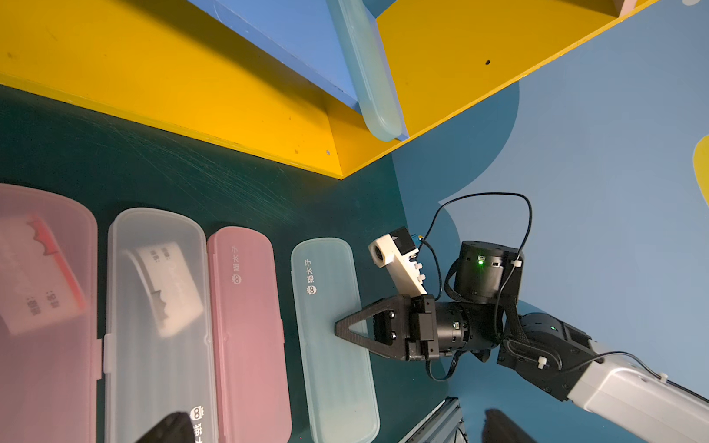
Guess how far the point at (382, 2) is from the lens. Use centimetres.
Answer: Roughly 58.0 cm
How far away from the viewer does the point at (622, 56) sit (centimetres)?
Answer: Roughly 62.7 cm
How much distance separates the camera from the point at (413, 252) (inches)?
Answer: Roughly 13.6 in
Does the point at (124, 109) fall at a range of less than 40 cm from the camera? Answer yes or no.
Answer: Yes
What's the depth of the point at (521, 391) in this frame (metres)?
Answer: Roughly 0.645 m
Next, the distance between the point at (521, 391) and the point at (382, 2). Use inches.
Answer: Roughly 31.6 in
